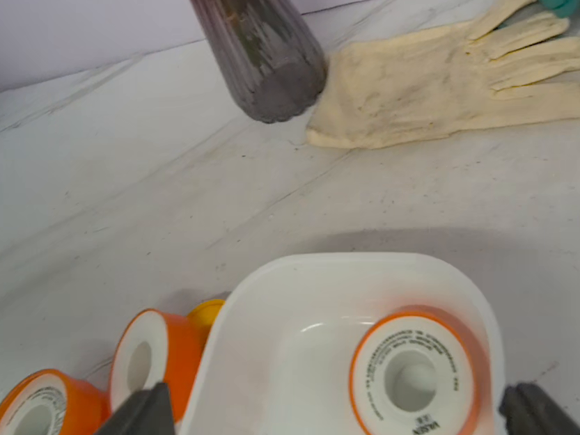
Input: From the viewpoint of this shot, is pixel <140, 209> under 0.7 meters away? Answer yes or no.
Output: yes
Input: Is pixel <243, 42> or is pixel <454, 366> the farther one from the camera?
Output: pixel <243, 42>
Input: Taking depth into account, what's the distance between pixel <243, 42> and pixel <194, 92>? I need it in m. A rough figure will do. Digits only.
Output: 0.17
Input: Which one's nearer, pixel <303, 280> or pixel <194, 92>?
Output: pixel <303, 280>
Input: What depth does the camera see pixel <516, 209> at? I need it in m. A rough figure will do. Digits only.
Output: 0.32
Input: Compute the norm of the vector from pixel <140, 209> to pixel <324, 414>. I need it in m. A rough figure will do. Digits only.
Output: 0.28
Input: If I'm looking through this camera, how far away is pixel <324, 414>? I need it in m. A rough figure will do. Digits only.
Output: 0.31
